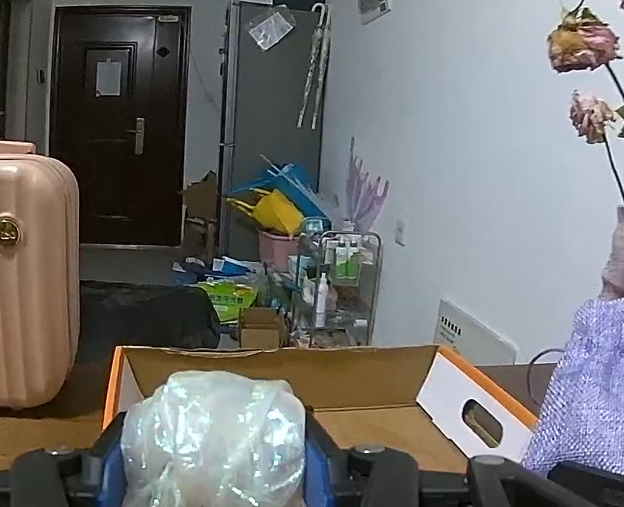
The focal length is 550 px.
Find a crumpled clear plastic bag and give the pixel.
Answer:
[212, 454]

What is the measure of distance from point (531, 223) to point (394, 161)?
90.2cm

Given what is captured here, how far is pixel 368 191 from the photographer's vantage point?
2.341 m

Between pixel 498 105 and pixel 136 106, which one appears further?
pixel 136 106

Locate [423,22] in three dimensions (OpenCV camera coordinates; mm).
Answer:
(411, -799, 1787)

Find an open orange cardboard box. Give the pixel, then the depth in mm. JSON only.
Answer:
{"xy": [367, 390], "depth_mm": 550}

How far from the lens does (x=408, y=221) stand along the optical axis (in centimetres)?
193.5

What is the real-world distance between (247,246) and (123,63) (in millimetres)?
2371

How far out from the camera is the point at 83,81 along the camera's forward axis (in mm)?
4279

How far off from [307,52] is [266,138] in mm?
546

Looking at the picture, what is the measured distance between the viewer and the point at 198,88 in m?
4.541

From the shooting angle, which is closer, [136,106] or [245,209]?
[245,209]

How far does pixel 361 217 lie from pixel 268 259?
0.652 metres

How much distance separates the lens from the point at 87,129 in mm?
4378

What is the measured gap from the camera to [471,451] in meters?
0.465

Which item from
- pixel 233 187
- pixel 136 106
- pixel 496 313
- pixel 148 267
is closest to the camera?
pixel 496 313

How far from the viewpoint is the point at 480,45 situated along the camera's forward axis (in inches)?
57.02

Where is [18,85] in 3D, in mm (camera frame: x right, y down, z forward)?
(-2073, -1264, 3479)

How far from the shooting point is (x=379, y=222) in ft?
7.229
